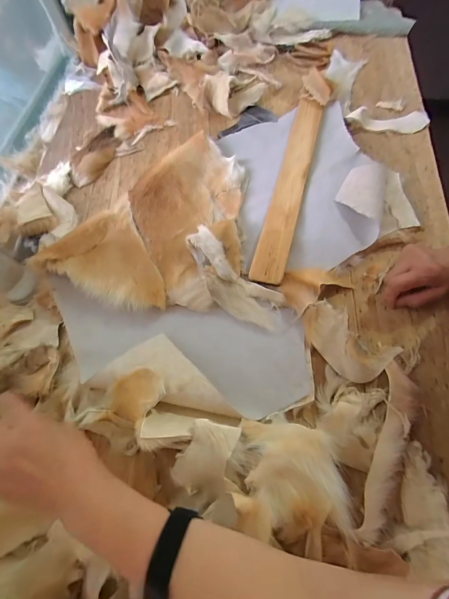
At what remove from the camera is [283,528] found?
30.4cm

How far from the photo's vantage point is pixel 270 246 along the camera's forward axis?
457mm

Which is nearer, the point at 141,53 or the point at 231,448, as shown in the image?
the point at 231,448

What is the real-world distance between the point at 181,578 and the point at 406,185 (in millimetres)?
616

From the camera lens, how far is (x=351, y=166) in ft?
1.687

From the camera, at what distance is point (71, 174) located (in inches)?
22.13

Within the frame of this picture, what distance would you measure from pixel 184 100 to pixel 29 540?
80.1 cm

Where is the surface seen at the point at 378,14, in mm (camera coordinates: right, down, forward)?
(361, -669, 670)

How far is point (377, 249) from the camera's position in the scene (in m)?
0.463

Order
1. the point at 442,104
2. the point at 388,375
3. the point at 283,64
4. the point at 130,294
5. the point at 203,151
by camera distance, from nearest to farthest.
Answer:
the point at 388,375, the point at 130,294, the point at 203,151, the point at 283,64, the point at 442,104

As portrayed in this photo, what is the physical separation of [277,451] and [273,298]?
0.209 metres

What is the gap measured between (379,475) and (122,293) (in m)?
0.417

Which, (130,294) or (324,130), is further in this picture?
(324,130)

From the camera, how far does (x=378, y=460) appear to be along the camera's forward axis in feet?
1.122

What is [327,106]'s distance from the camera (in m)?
0.571

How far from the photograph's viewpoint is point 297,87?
24.97 inches

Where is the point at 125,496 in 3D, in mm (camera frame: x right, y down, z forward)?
(-91, 181, 263)

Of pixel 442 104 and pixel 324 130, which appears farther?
pixel 442 104

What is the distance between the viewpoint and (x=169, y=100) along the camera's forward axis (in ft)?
2.144

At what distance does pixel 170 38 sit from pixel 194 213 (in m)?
0.477

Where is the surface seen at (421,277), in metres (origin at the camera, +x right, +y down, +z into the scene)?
(0.267, -0.029, 0.387)

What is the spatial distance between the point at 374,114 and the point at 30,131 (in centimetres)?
73.5

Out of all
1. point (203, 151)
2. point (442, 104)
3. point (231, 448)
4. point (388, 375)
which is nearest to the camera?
point (231, 448)
